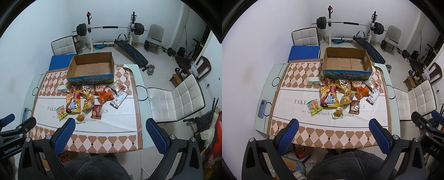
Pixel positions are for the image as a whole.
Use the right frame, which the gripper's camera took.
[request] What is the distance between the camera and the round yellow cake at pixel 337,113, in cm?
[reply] 48.3 centimeters
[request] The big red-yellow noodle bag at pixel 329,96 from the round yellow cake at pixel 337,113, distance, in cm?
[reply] 11.2 centimeters
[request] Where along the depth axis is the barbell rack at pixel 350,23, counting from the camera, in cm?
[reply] 130.2 centimeters
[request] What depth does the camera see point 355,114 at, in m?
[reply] 0.490 meters
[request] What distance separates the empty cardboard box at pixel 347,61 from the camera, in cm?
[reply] 67.1 centimeters
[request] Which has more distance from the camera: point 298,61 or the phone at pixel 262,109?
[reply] point 298,61
